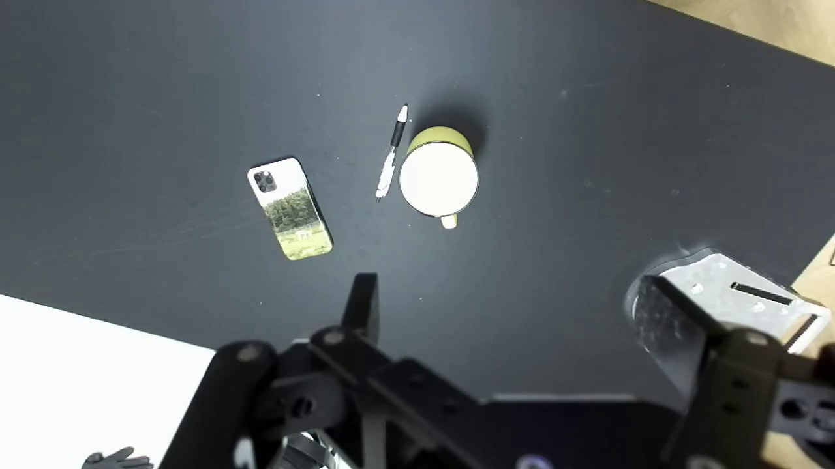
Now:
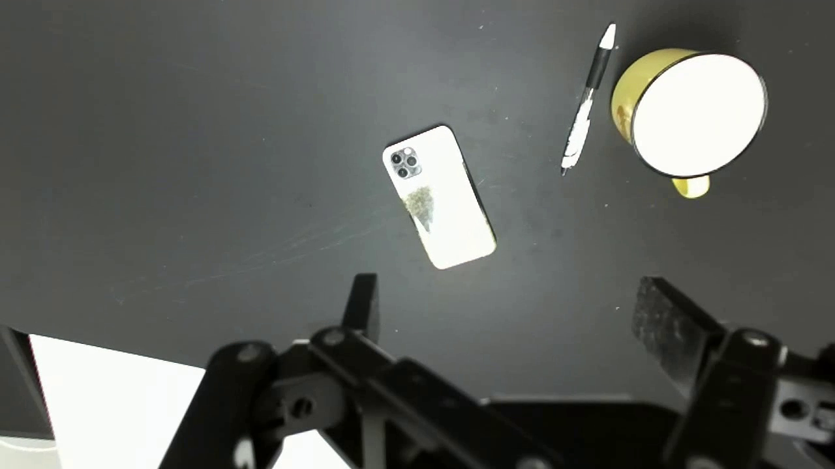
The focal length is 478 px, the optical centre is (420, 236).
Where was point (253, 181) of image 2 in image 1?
[148, 181]
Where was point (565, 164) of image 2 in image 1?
[378, 194]
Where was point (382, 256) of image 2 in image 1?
[249, 247]
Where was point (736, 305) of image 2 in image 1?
[502, 302]
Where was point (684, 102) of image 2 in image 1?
[429, 170]
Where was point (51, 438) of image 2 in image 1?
out of view
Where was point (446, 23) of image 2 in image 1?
[293, 89]
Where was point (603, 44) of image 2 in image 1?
[399, 118]
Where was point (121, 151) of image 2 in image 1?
[41, 148]
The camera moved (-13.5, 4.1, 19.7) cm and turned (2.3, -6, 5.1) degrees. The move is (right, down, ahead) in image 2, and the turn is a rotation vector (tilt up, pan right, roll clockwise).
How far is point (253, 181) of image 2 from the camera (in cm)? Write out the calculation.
In image 1: (148, 181)
Lens distortion: small
Without the rotation = (148, 181) rotated by (-2.3, 6, -5.1) degrees = (209, 224)
Disparity in x = 209 - 253 = -44 px
Pixels from centre = 209 - 420 = -211 px
Depth = (focal length × move right - pixels from centre × move ahead) / disparity = (478 × (-13.5) - (-211) × 19.7) / (-44) = (-6453 - (-4156.7)) / (-44) = -2296.3 / (-44) = 52.2 cm
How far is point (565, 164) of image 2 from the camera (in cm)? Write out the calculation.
In image 1: (378, 194)
Lens distortion: small
Without the rotation = (378, 194) rotated by (-2.3, 6, -5.1) degrees = (425, 215)
Disparity in x = 425 - 565 = -140 px
Pixels from centre = 425 - 420 = 5 px
Depth = (focal length × move right - pixels from centre × move ahead) / disparity = (478 × (-13.5) - 5 × 19.7) / (-140) = (-6453 - 98.5) / (-140) = -6551.5 / (-140) = 46.8 cm
